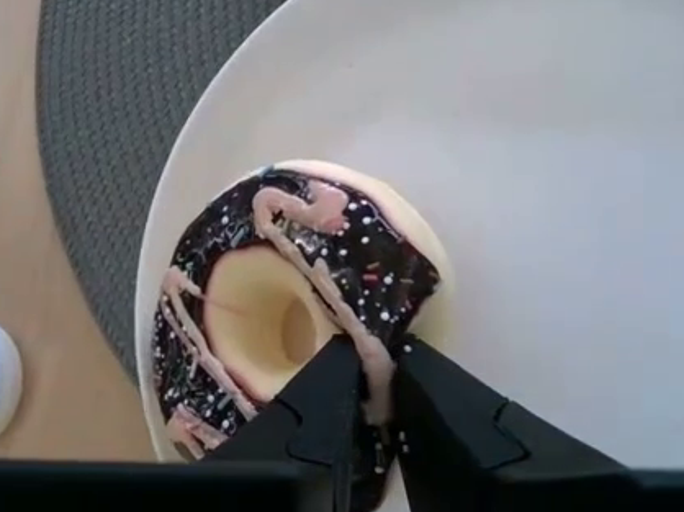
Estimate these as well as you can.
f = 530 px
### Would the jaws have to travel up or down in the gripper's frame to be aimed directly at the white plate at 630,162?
Move the gripper up.

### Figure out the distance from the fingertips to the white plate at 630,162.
The gap is 8.1 cm.

